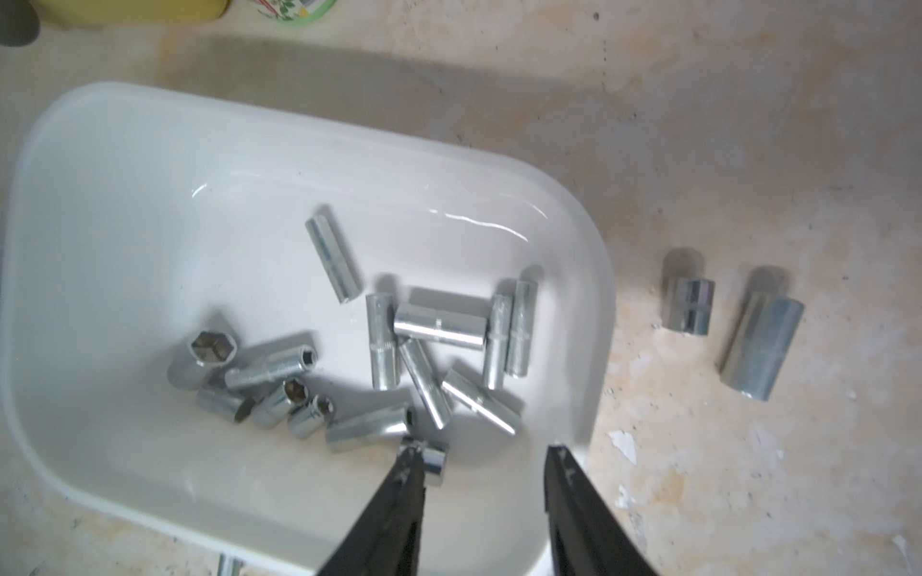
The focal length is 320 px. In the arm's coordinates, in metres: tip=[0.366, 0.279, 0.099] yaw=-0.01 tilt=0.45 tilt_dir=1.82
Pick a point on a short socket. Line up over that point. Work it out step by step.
Short socket: at (435, 464)
Where the gripper would land: (493, 377)
Error right in the image ~ -0.030 m
Error up in the image ~ -0.043 m
Image right, in the arm's axes = (cos(yaw), sin(yaw)) = (cos(-0.01), sin(-0.01)) = (1.000, -0.010)
Image up, in the arm's axes = (-sin(yaw), cos(yaw)) = (0.010, 1.000)
Move = error right * image right + error up * image up = -0.030 * (1.000, -0.010) + (-0.043) * (0.010, 1.000) = (-0.030, -0.043) m
Goal = tip + move = (0.366, 0.279) + (-0.030, -0.043) = (0.336, 0.236) m
Distance to move = sqrt((-0.030)**2 + (-0.043)**2) = 0.052 m
Already lined up (within 0.02 m)? 0.052 >= 0.02, so no
